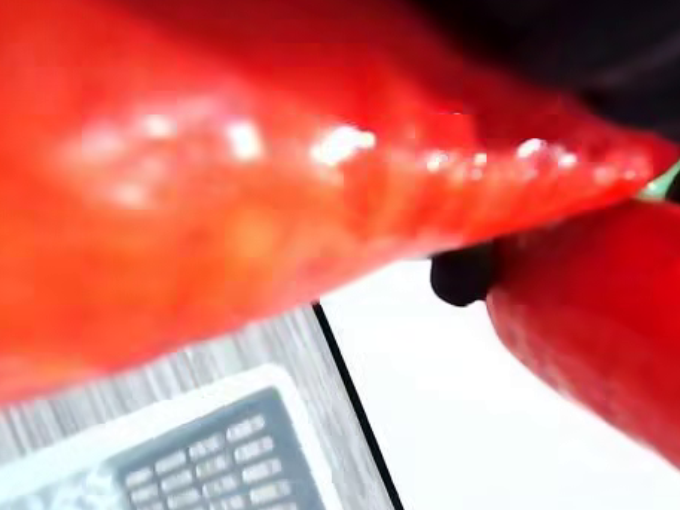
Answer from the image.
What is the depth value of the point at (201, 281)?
~44 millimetres.
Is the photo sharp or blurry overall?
Blurry, with bright glare.
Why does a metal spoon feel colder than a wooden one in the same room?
Metal conducts heat away from your hand faster than wood does.
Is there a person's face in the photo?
No, there isn't.
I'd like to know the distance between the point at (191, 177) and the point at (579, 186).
~58 millimetres.
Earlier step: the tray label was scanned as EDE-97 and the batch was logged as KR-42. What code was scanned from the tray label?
EDE-97
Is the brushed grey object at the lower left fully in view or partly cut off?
It is partly cut off by the edge of the photo.
